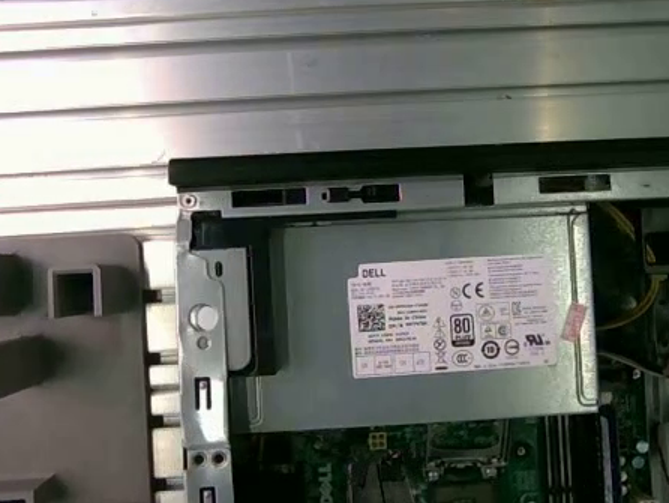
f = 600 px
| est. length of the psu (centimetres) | 15.1 |
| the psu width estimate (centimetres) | 9.0 |
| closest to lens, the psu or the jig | psu |
